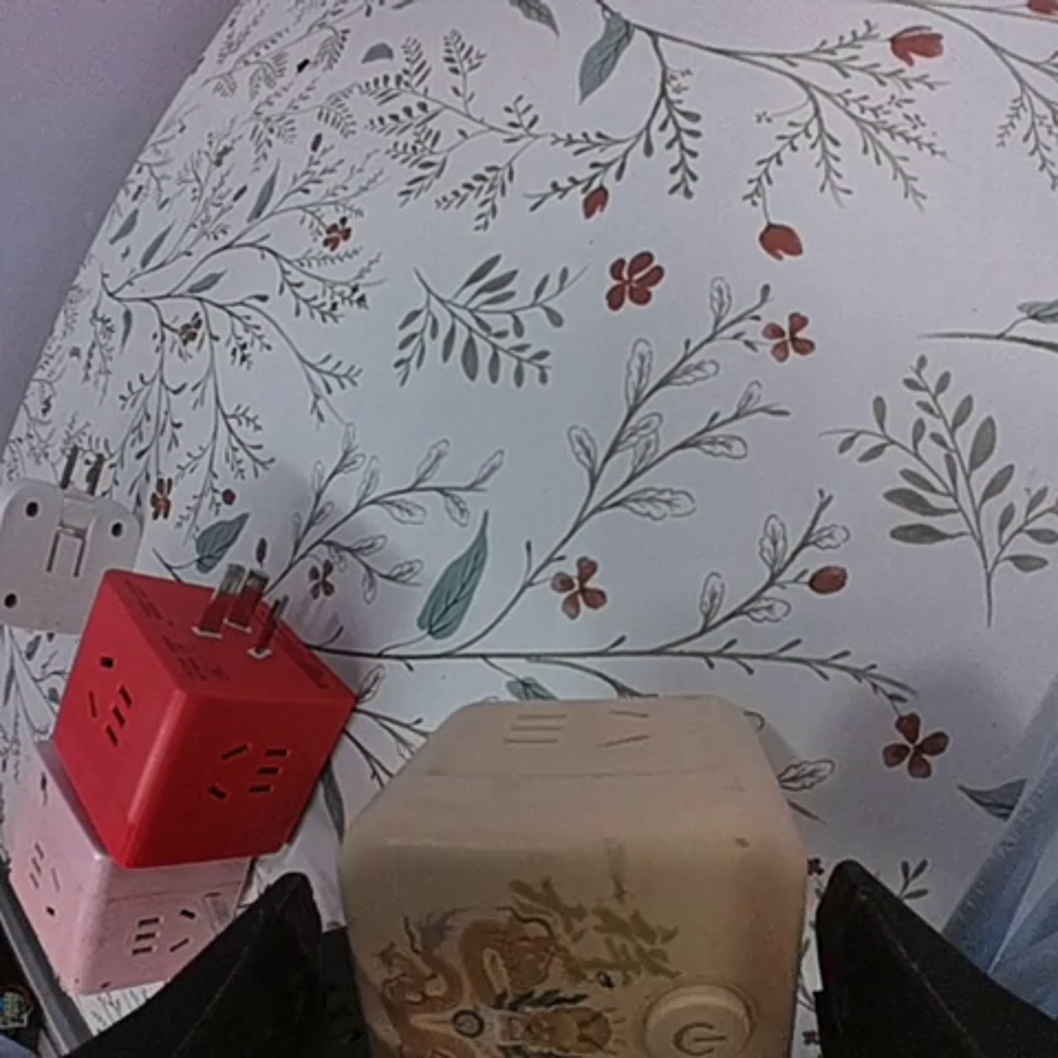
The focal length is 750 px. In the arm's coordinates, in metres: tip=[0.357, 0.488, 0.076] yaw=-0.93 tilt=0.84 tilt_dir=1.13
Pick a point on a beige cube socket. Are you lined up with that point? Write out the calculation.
Beige cube socket: at (571, 882)
Going straight down, the gripper lands at: (567, 912)
Gap right in the picture ~ 0.011 m
Gap up in the picture ~ 0.008 m
Picture right, in the arm's axes = (cos(yaw), sin(yaw)) = (cos(-0.93), sin(-0.93)) = (0.598, -0.802)
Picture up, in the arm's axes = (-sin(yaw), cos(yaw)) = (0.802, 0.598)
Move = gap right * picture right + gap up * picture up = 0.011 * (0.598, -0.802) + 0.008 * (0.802, 0.598) = (0.013, -0.004) m
Goal = tip + move = (0.357, 0.488) + (0.013, -0.004) = (0.370, 0.484) m
Length of the move = sqrt(0.013**2 + (-0.004)**2) = 0.014 m
Lined up (within 0.02 m)? 0.014 < 0.02, so yes
